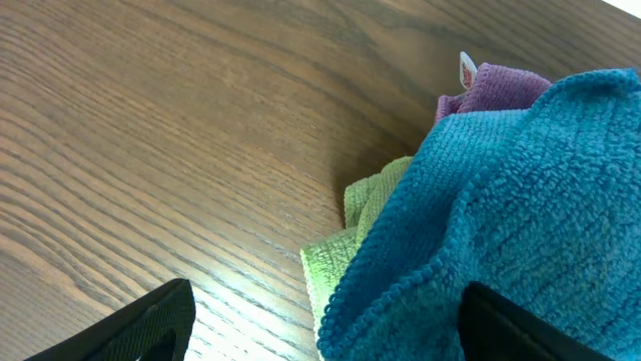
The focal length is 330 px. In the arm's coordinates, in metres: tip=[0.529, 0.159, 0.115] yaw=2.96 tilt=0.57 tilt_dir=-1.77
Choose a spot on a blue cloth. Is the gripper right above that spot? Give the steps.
Blue cloth: at (521, 201)
Going straight down, the gripper lands at: (319, 268)
Offset right in the image ≈ 0.059 m
Offset up in the image ≈ 0.029 m
Image right, in the arm's axes = (cos(yaw), sin(yaw)) = (cos(2.96), sin(2.96)) = (-0.984, 0.181)
Image up, in the arm's axes = (-sin(yaw), cos(yaw)) = (-0.181, -0.984)
Move = offset right × image right + offset up × image up = 0.059 × (-0.984, 0.181) + 0.029 × (-0.181, -0.984) = (-0.063, -0.018) m
Target = tip + move = (0.529, 0.159) + (-0.063, -0.018) = (0.466, 0.141) m
Length of the move = √((-0.063)² + (-0.018)²) = 0.066 m
Lined up (within 0.02 m)? 0.066 ≥ 0.02, so no
